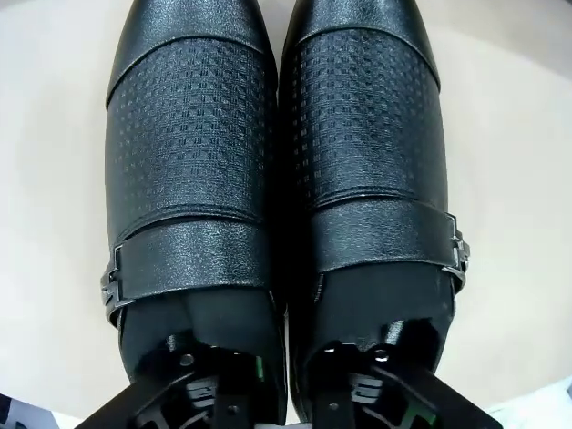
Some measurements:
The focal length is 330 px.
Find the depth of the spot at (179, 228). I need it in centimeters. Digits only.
10.2

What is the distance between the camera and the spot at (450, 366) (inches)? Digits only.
9.3

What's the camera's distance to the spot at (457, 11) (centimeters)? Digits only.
16.4

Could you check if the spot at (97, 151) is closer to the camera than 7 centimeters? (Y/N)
N

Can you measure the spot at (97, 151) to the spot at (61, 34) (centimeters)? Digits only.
8.1

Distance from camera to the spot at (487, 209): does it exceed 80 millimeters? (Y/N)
Y

